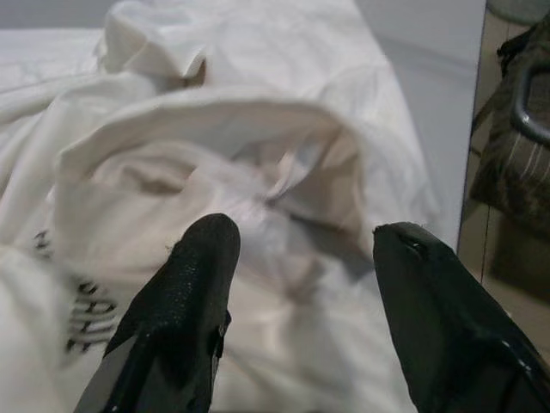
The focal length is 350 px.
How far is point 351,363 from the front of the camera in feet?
0.435

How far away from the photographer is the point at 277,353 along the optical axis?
0.439 feet

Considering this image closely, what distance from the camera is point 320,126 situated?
143 mm

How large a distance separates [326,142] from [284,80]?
3.30 inches

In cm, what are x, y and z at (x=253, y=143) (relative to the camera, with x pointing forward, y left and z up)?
(15.2, 1.0, 2.8)

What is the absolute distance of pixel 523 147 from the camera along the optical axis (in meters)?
0.582

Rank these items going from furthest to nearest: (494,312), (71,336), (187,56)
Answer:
(187,56) > (71,336) > (494,312)

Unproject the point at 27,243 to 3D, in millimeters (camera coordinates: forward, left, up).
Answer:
(151, 108, -16)

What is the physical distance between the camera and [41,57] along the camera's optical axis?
0.719ft

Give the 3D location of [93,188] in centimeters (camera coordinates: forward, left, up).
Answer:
(14.2, 7.5, 0.8)

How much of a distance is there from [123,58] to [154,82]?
0.029 m

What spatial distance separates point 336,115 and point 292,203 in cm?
4.3

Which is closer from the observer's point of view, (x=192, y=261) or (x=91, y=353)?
(x=192, y=261)

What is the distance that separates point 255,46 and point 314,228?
0.439 feet

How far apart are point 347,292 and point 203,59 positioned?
0.146 meters

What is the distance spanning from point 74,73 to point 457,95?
0.238m

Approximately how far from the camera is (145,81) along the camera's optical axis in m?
0.187

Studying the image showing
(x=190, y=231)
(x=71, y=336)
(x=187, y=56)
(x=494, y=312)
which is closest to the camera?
(x=494, y=312)

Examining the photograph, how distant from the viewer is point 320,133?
0.473ft

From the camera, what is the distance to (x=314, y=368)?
0.131m

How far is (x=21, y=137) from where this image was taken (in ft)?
0.566

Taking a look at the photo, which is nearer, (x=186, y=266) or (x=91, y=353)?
(x=186, y=266)

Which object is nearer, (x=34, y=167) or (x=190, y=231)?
(x=190, y=231)
